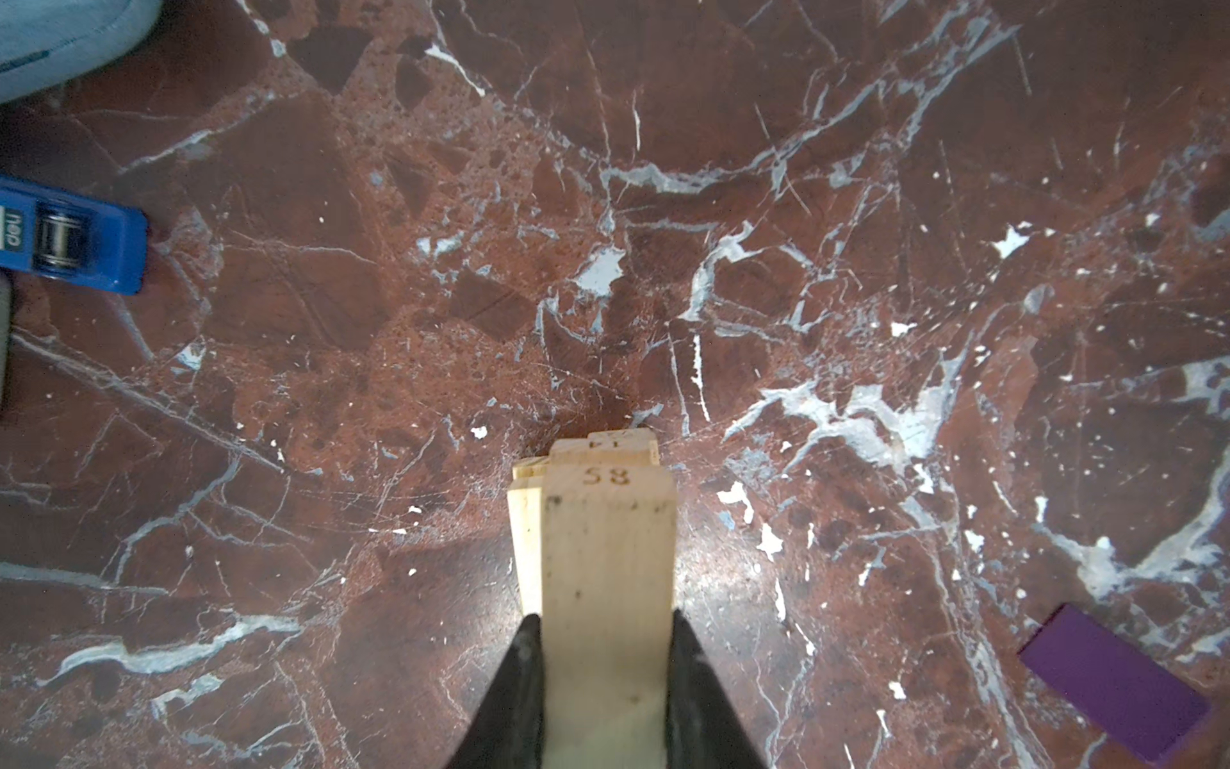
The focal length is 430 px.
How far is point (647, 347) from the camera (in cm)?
17.5
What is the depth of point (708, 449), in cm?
17.7
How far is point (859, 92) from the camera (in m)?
0.163
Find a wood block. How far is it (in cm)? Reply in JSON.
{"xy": [608, 505], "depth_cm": 7.6}
